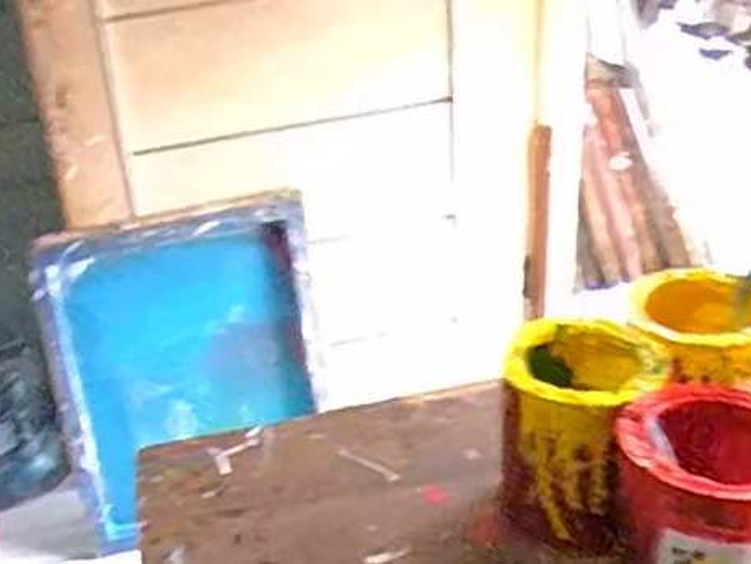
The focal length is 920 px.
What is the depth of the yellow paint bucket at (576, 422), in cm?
68.0
